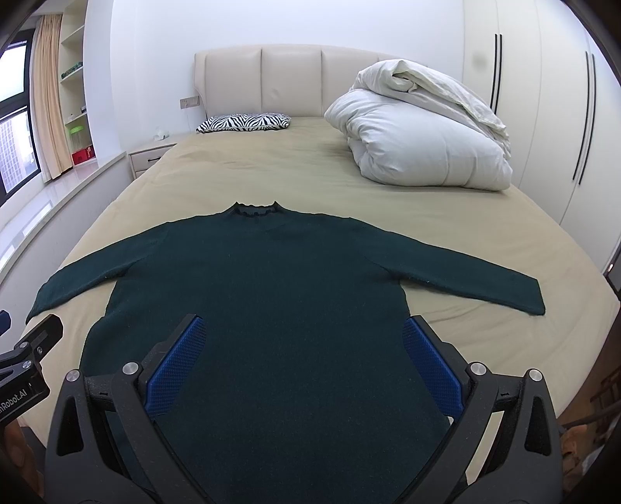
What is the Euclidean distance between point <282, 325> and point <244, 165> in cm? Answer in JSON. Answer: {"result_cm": 67.2}
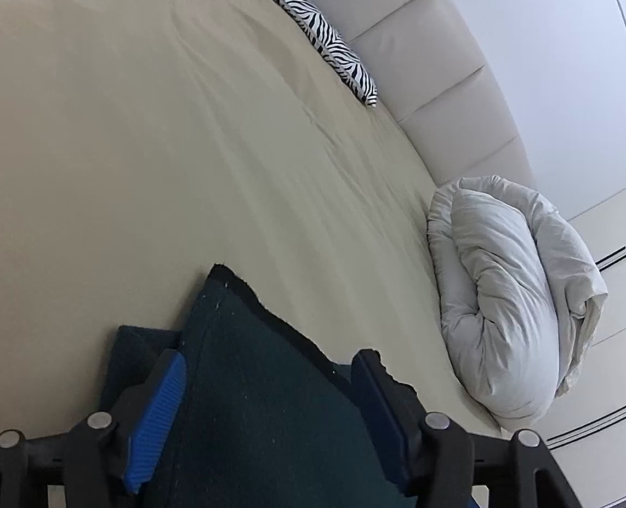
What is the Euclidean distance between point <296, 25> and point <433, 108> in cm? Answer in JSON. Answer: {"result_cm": 85.9}
